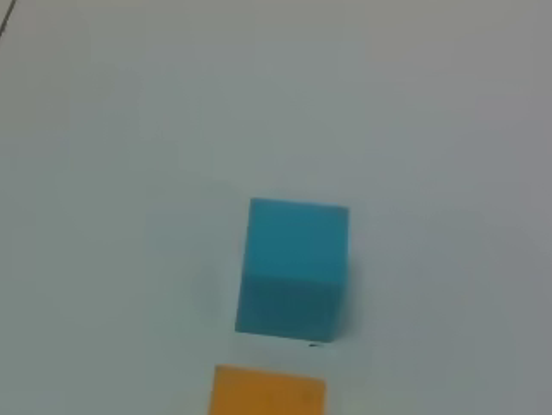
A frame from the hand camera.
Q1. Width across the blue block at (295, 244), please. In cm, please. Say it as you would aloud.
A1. four centimetres

